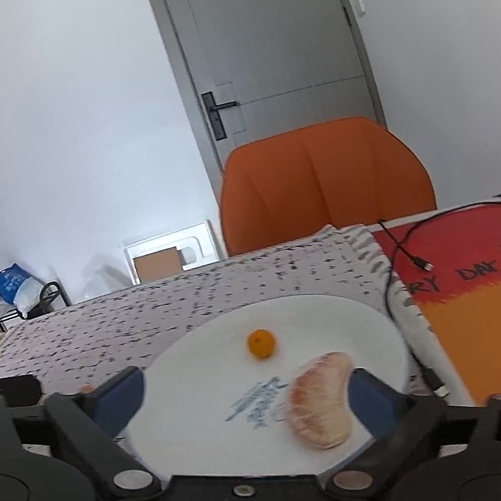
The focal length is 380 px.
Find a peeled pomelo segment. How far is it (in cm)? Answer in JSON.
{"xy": [318, 405], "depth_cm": 23.3}
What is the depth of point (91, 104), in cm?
158.0
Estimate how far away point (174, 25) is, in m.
1.417
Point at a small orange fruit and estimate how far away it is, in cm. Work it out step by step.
Pixel: (261, 343)
Edge pixels: (251, 333), (272, 354)
Span in the image = √((272 − 251)² + (354 − 333)²) = 30 px
True span ≈ 2.6 cm
Depth = focal length × true span / span in the image = 380 × 2.6 / 30 = 32.9 cm
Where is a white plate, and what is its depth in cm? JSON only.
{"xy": [359, 313], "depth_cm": 28.8}
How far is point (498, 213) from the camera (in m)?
0.458
